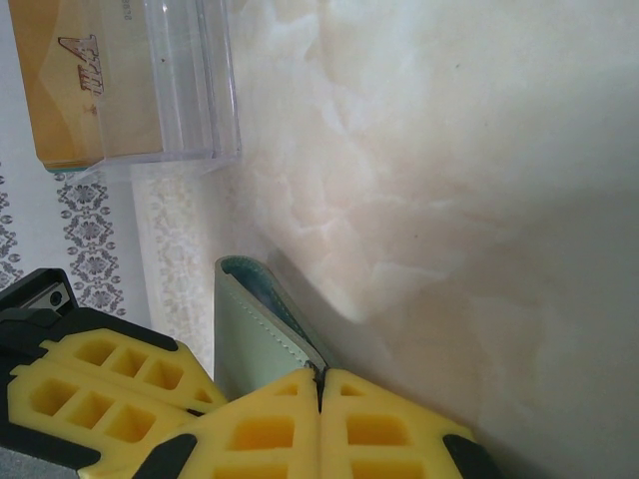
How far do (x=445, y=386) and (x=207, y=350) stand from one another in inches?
8.73

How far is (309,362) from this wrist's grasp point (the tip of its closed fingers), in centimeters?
0.7

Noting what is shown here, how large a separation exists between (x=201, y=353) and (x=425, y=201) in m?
0.260

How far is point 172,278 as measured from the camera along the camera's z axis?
362mm

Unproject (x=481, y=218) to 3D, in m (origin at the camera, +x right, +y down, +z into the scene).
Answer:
(0.025, -0.004, 0.060)

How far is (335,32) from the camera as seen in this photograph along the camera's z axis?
3.37 inches

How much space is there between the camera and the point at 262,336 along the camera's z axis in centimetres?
11.1

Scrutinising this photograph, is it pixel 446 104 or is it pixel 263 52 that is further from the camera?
pixel 263 52

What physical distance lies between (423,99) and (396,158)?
0.012 m

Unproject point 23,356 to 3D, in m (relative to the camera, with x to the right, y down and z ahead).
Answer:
(-0.089, 0.034, 0.117)

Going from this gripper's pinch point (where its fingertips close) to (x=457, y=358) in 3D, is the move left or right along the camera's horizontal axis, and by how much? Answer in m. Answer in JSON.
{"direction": "right", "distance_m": 0.023}

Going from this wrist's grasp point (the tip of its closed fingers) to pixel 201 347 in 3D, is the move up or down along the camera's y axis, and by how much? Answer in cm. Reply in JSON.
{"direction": "down", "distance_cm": 4.1}

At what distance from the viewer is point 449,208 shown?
65 mm

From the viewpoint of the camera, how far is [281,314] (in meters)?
0.121

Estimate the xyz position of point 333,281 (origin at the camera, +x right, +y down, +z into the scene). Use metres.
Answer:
(0.004, 0.010, 0.102)

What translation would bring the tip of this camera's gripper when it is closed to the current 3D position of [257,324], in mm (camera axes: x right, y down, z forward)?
(-19, -12, 20)

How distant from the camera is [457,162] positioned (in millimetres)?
62

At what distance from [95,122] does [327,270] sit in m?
0.133

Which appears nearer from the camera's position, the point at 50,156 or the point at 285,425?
the point at 285,425

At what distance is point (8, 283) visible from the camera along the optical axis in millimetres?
592

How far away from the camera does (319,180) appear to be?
0.101 m

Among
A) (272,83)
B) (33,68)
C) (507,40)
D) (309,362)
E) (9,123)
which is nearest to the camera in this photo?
(507,40)

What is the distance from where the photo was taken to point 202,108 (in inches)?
6.84

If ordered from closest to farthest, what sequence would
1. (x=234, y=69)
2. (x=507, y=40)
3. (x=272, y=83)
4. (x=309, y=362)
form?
(x=507, y=40) < (x=309, y=362) < (x=272, y=83) < (x=234, y=69)

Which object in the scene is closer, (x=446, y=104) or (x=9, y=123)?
(x=446, y=104)

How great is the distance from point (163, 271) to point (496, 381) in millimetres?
401

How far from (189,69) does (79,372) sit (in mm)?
133
